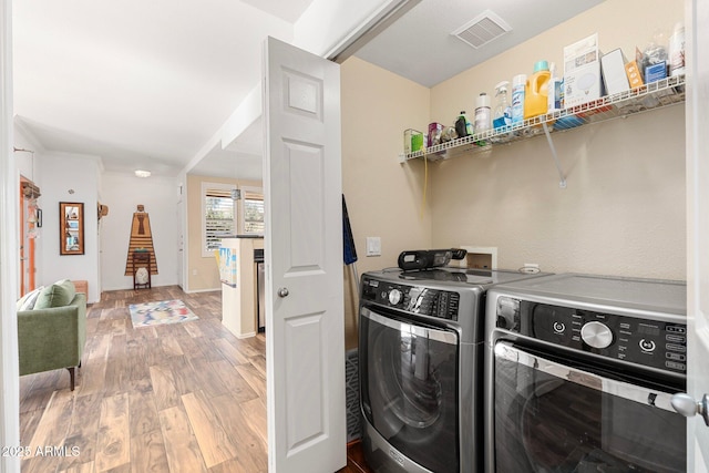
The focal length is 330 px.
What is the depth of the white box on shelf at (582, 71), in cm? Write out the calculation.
Edges: (580, 40), (584, 104)
Physical span ≈ 26.5 cm
Apparent span = sqrt((584 - 580)^2 + (104 - 40)^2) = 64 px
Distance from the camera = focal length * physical span / apparent span = 330 * 26.5 / 64 = 136.6 cm
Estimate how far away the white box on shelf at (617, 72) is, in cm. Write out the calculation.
Edges: (610, 51), (617, 94)
Physical span ≈ 17.1 cm
Apparent span = sqrt((617 - 610)^2 + (94 - 51)^2) = 44 px
Distance from the camera = focal length * physical span / apparent span = 330 * 17.1 / 44 = 128.3 cm
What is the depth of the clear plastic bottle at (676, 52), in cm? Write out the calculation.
Edges: (677, 23), (676, 75)
Physical span ≈ 18.2 cm
Apparent span = sqrt((677 - 676)^2 + (75 - 23)^2) = 52 px
Distance from the camera = focal length * physical span / apparent span = 330 * 18.2 / 52 = 115.5 cm
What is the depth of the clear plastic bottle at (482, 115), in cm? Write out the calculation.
Edges: (482, 92), (482, 133)
Physical span ≈ 21.8 cm
Apparent span = 133 - 92 = 41 px
Distance from the camera = focal length * physical span / apparent span = 330 * 21.8 / 41 = 175.5 cm
